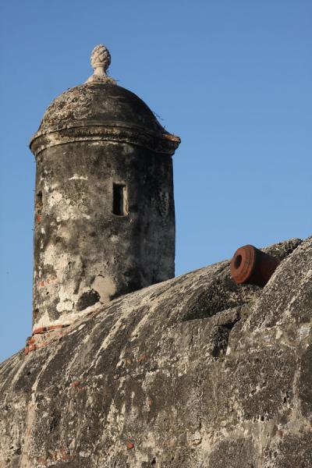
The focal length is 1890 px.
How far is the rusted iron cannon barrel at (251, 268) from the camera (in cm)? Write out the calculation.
Edges: (231, 258), (270, 278)
Real span ≈ 25.2 cm
Apparent span = sqrt((270 - 231)^2 + (278 - 258)^2) = 44 px
Depth = focal length * real span / apparent span = 1890 * 25.2 / 44 = 1082.5 cm
